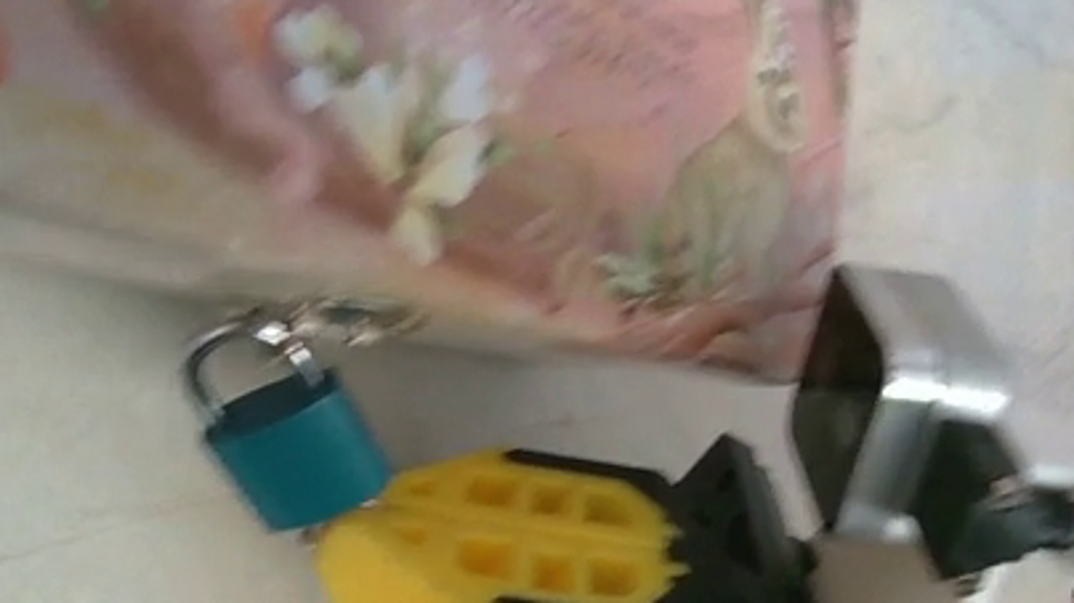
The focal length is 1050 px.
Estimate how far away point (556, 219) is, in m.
0.171
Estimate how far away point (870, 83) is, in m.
0.428
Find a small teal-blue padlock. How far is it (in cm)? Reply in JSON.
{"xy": [291, 439], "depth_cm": 17.2}
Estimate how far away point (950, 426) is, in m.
0.174
